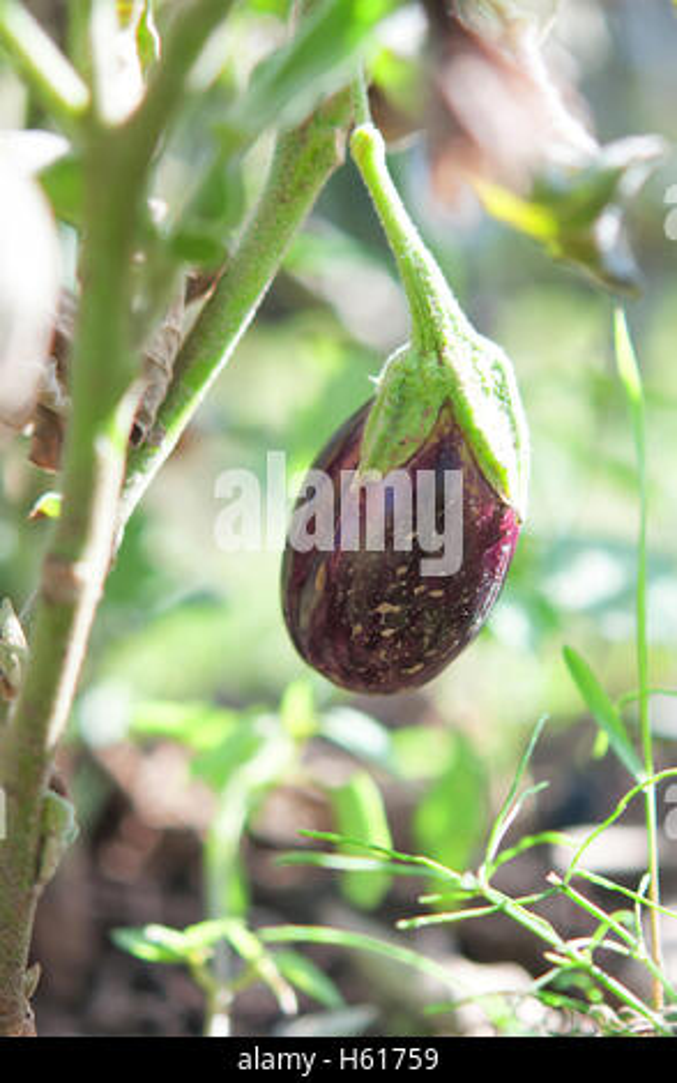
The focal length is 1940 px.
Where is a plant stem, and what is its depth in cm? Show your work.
Location: (643, 641)
Endpoints: (622, 316), (657, 1008)
Apparent size = √((657 - 622)² + (1008 - 316)²) = 693 px
True size ≈ 14.1 cm
Distance from the camera = focal length · true size / apparent size = 1940 · 14.1 / 693 = 39.5 cm
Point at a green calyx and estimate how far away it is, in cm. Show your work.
Location: (438, 360)
Endpoints: (360, 125), (521, 517)
Apparent size = √((521 - 360)² + (517 - 125)²) = 424 px
True size ≈ 8.2 cm
Distance from the camera = focal length · true size / apparent size = 1940 · 8.2 / 424 = 37.5 cm
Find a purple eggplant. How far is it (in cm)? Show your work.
Location: (417, 452)
Endpoints: (371, 125), (381, 692)
Apparent size = √((381 - 371)² + (692 - 125)²) = 567 px
True size ≈ 11.2 cm
Distance from the camera = focal length · true size / apparent size = 1940 · 11.2 / 567 = 38.3 cm
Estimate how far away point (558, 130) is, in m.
0.469
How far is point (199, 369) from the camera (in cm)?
37.2
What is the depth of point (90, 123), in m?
0.299
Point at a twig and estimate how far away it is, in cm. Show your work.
Location: (240, 286)
Endpoints: (120, 531), (346, 93)
Apparent size = √((346 - 120)² + (531 - 93)²) = 493 px
True size ≈ 9.4 cm
Distance from the camera = focal length · true size / apparent size = 1940 · 9.4 / 493 = 37.0 cm
